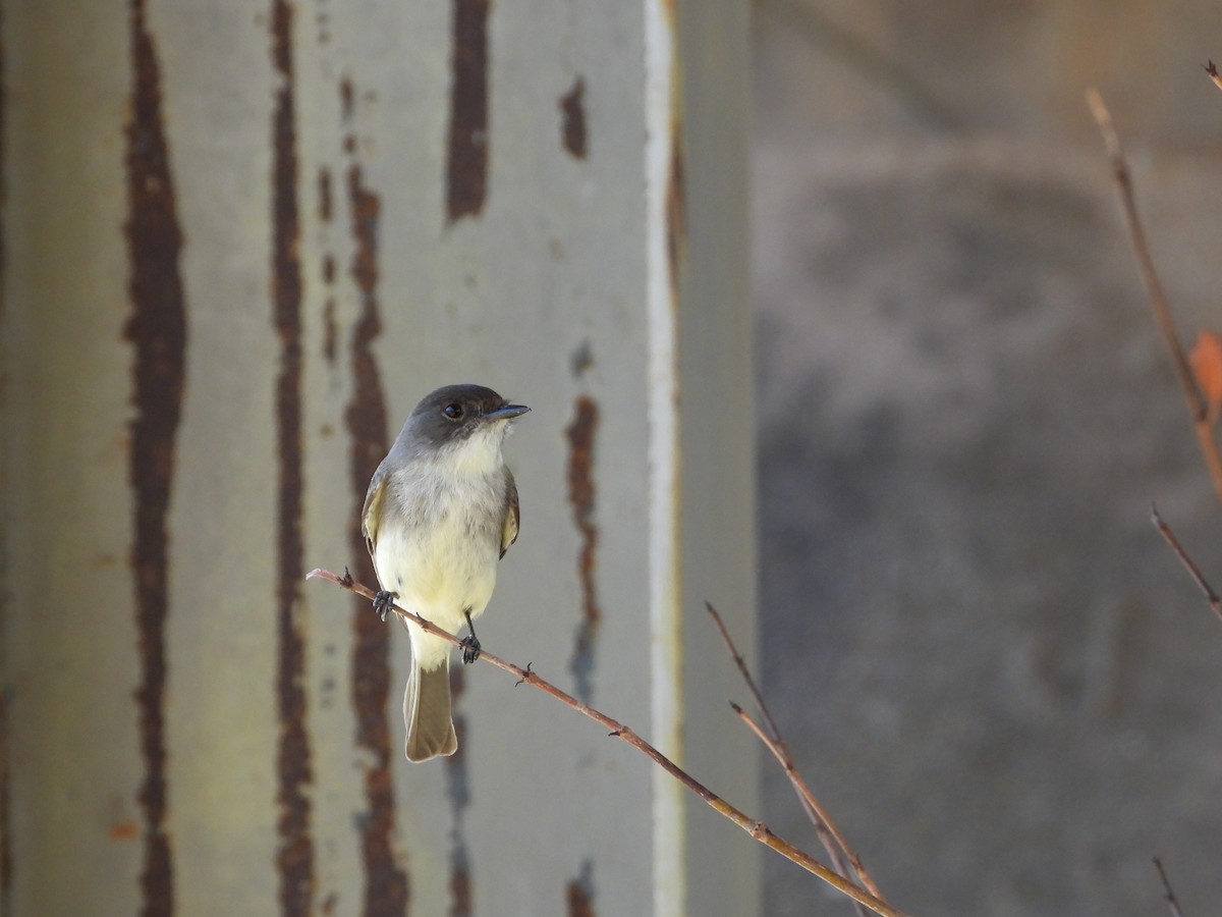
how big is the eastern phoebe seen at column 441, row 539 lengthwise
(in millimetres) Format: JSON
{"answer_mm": 145}
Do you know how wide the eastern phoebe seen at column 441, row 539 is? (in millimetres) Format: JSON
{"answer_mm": 57}
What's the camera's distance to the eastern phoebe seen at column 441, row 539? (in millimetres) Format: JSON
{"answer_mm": 839}
